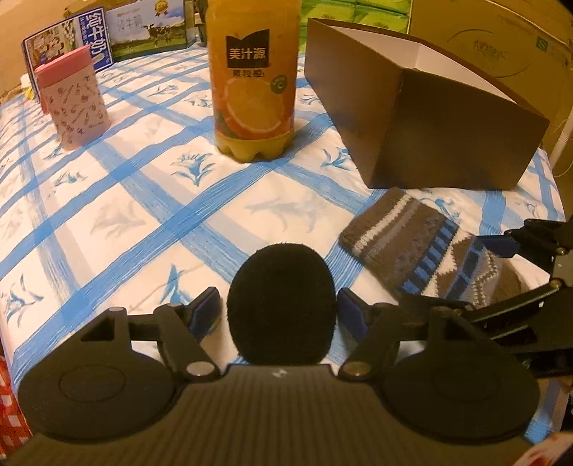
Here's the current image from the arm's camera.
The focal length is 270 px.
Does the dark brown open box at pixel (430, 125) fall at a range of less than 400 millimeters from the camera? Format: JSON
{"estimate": true}
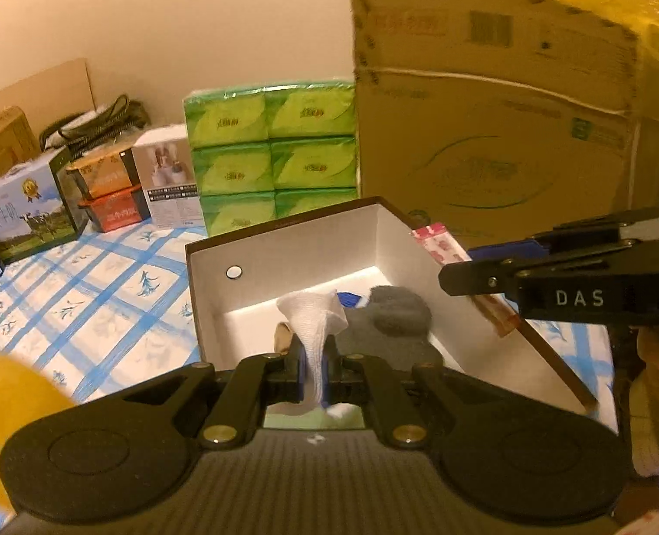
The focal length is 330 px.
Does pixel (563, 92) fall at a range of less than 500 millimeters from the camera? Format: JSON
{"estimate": true}
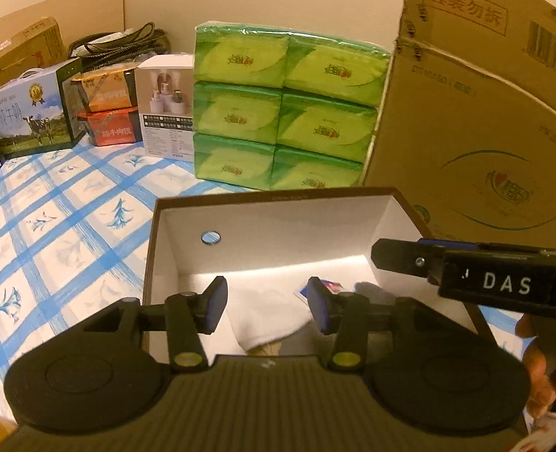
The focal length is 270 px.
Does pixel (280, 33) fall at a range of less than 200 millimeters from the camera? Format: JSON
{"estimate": false}
